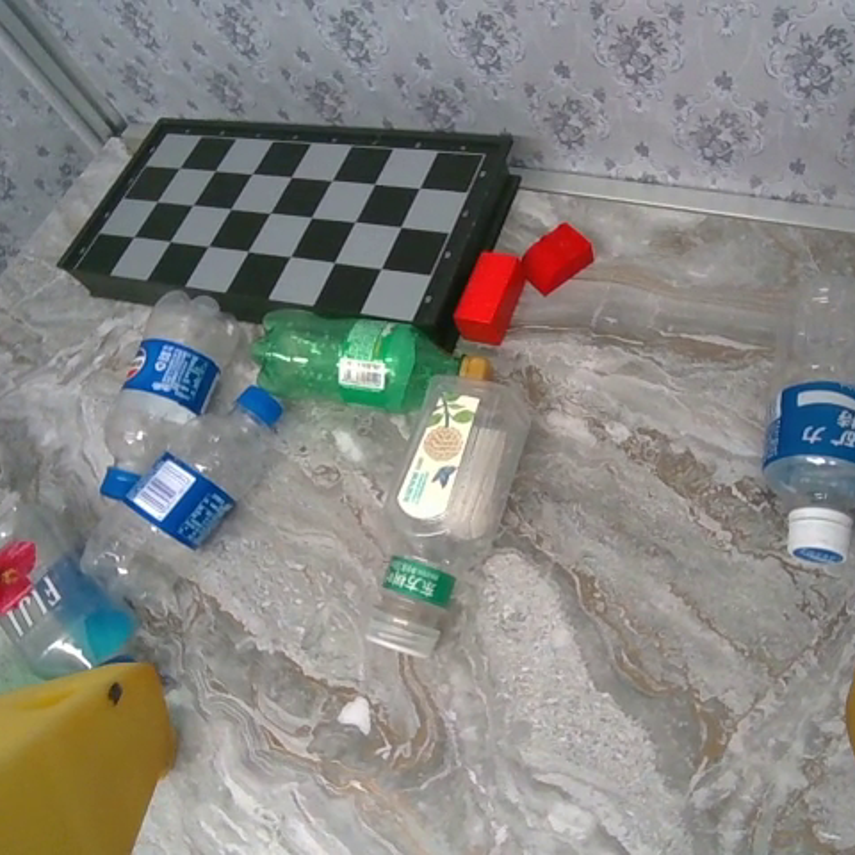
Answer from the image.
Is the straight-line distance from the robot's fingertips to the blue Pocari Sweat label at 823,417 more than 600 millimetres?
no
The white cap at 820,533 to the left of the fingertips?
no
